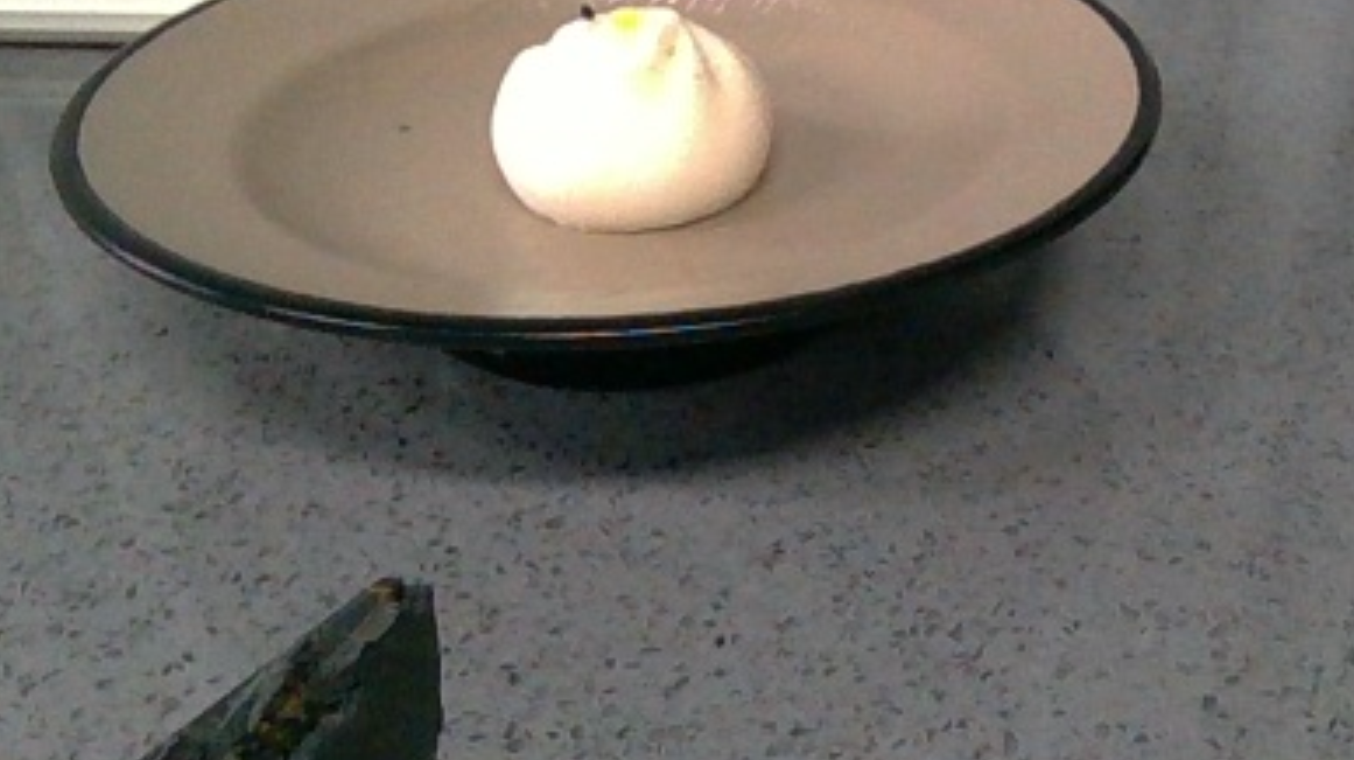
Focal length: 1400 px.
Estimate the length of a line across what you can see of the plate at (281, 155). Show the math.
Physical size ≈ 21.3 cm
Opposite edges: (53, 165), (1161, 107)
Apparent size = sqrt((1161 - 53)^2 + (165 - 107)^2) = 1110 px
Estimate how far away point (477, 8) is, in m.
0.36
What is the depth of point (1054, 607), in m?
0.23
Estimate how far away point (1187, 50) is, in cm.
45.3
